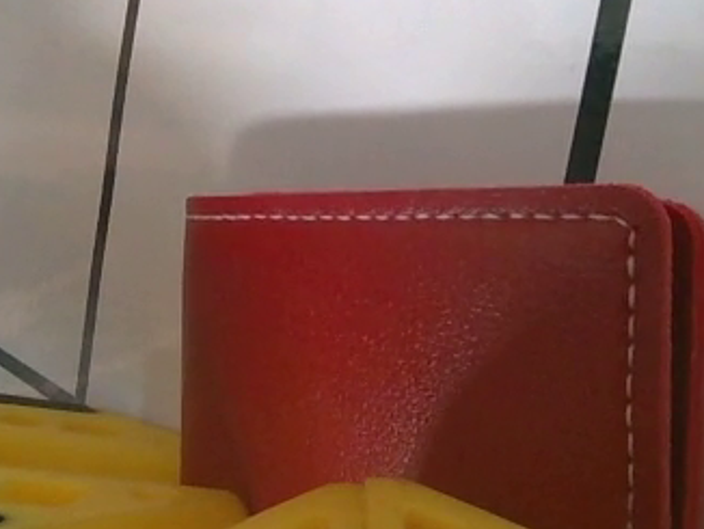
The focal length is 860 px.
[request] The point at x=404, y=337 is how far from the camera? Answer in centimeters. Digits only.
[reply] 10
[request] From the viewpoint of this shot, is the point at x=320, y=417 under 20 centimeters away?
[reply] yes
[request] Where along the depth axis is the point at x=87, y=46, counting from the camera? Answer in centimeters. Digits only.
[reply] 17
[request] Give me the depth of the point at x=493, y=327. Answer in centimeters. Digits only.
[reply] 9
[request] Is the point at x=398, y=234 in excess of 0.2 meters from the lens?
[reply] no
